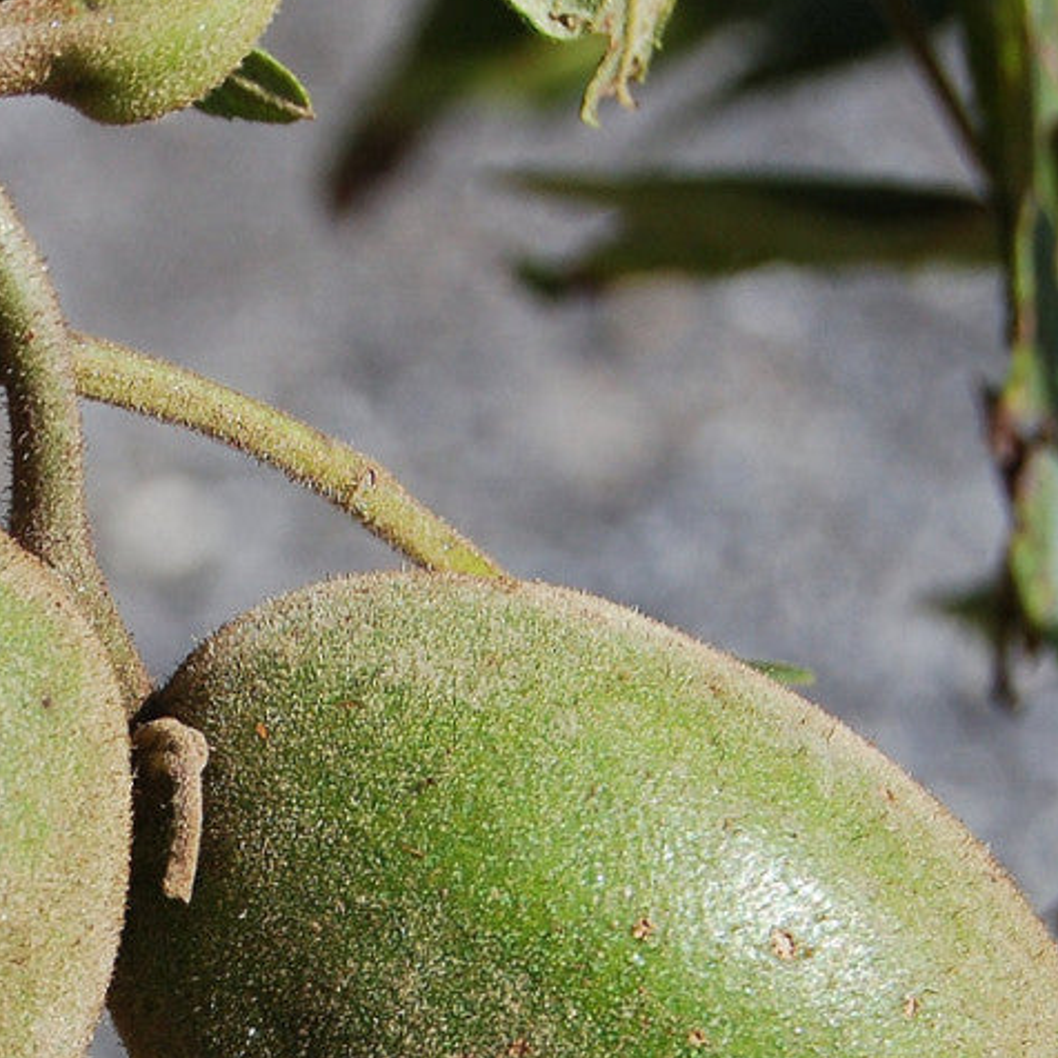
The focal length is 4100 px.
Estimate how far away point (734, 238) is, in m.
0.260
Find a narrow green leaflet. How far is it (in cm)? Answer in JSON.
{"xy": [759, 225], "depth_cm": 25.7}
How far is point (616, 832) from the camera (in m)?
0.163
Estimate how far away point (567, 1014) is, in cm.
16.1
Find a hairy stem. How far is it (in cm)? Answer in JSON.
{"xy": [107, 378], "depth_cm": 16.7}
